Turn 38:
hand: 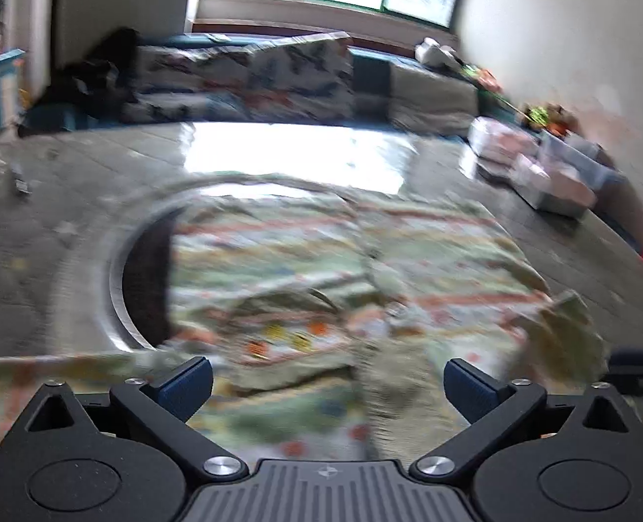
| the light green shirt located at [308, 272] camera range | 0.28m |
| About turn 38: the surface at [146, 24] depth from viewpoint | 1.50m |
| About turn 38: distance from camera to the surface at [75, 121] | 1.07m |
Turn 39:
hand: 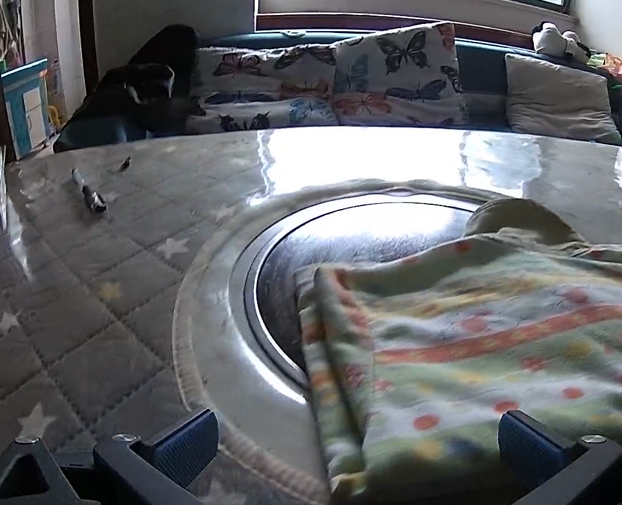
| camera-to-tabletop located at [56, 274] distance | 0.28m |
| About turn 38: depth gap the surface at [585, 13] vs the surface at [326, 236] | 1.00m |
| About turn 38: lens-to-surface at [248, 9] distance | 2.08m |
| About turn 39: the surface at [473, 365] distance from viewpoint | 0.19m |
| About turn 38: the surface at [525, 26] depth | 1.81m |
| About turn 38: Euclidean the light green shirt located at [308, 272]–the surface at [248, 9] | 2.57m |
